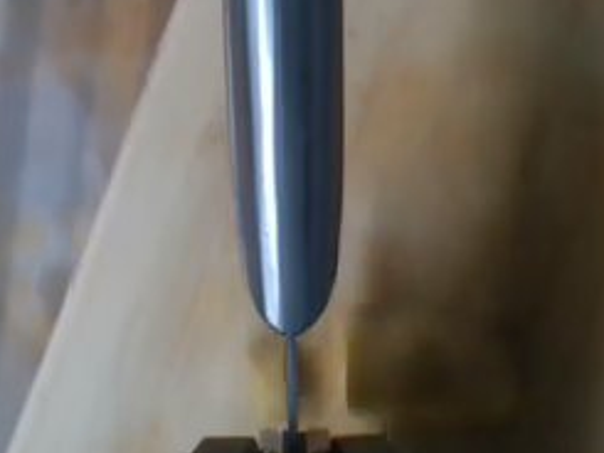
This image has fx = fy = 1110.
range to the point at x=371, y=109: 0.296 m.
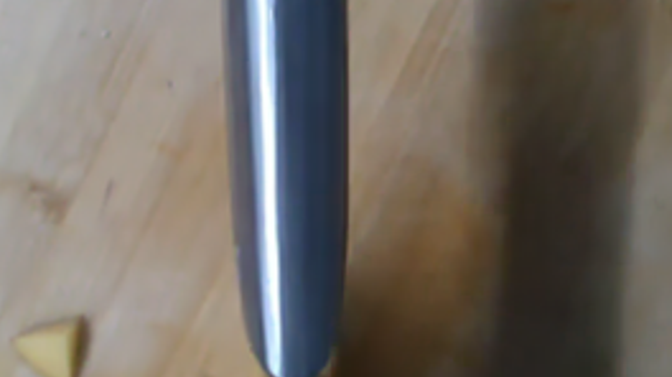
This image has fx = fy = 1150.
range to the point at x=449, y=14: 0.288 m.
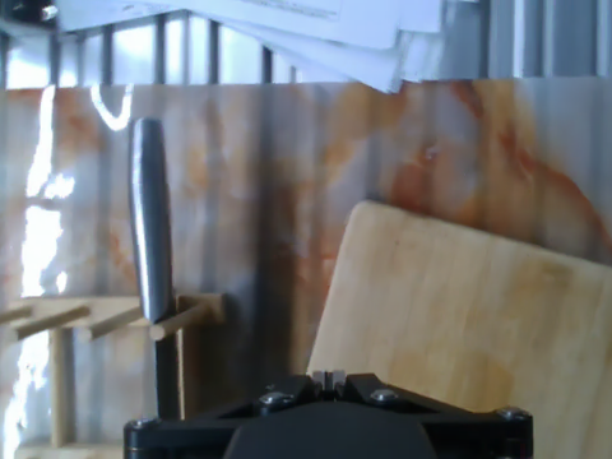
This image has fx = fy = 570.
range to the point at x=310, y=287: 0.427 m.
